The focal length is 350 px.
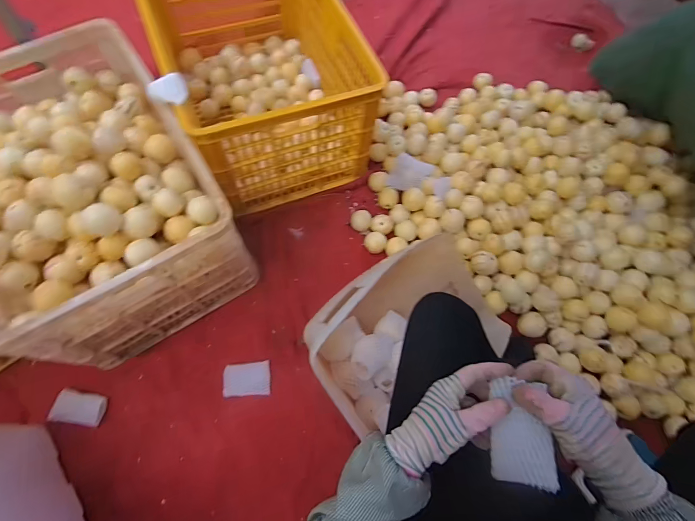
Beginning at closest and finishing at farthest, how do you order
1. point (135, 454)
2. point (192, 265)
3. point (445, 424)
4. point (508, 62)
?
point (445, 424), point (192, 265), point (135, 454), point (508, 62)

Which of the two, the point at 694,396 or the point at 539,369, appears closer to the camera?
the point at 539,369

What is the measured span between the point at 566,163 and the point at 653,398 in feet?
2.055

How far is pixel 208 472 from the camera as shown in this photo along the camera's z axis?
0.754 m

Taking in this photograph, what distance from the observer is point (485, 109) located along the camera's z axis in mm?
1150

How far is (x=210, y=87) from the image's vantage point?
43.34 inches

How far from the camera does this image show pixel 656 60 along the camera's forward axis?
100.5 centimetres

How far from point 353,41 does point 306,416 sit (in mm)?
851

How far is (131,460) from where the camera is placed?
0.746 m

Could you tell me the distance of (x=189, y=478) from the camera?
0.750 meters

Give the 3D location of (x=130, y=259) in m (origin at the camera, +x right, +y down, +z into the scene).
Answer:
(-0.385, -0.001, 0.628)

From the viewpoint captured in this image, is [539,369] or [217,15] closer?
[539,369]

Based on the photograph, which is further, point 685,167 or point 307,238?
point 685,167

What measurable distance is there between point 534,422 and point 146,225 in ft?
2.208

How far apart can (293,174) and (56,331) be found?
57.4 cm

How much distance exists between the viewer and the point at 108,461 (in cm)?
74.2

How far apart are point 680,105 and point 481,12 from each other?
767 mm

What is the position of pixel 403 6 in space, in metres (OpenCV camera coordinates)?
(0.223, -1.015, 1.412)

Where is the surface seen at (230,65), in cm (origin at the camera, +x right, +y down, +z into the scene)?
(-35.8, -59.7, 108.0)

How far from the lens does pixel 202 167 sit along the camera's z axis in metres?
0.635

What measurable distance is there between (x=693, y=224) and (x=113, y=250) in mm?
1416

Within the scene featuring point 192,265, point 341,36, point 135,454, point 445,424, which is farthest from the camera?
point 341,36

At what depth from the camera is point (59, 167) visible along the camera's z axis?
2.162ft
